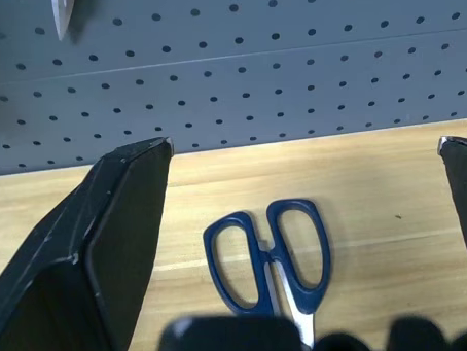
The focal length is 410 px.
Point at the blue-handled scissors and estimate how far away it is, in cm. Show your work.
Position in the image: (302, 299)
Edge pixels: (220, 294), (330, 264)
Size in the image = √((330 - 220)² + (294 - 264)²) = 114 px
Physical size ≈ 7.2 cm
Distance from the camera = focal length × physical size / size in the image = 410 × 7.2 / 114 = 25.9 cm
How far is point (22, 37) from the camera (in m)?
0.244
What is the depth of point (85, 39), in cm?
25.1
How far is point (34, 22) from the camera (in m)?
0.237
